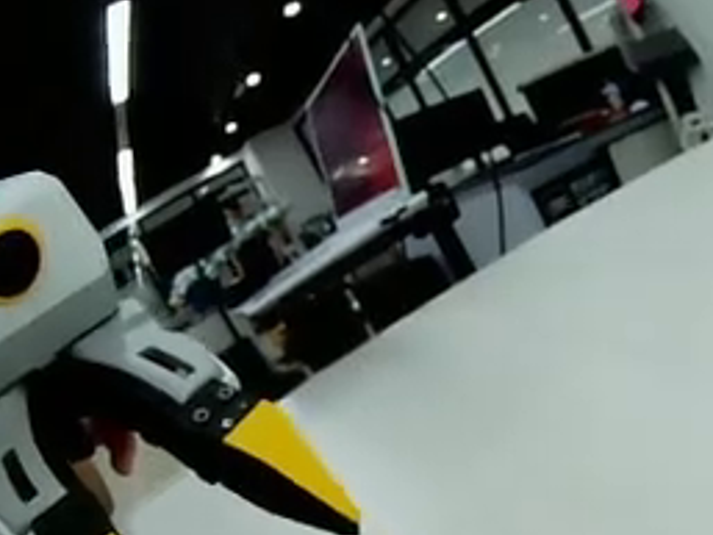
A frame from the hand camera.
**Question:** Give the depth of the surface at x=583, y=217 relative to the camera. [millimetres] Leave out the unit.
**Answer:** 692

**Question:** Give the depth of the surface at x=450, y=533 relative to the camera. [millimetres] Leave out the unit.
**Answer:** 238

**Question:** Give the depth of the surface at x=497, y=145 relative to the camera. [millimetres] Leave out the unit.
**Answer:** 2302

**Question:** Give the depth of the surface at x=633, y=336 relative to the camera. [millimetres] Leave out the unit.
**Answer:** 322

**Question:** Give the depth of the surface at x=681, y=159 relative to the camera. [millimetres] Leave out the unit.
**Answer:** 762

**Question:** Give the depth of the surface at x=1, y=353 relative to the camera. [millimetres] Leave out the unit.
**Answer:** 174

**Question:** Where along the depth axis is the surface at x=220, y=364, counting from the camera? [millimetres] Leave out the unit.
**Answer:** 196

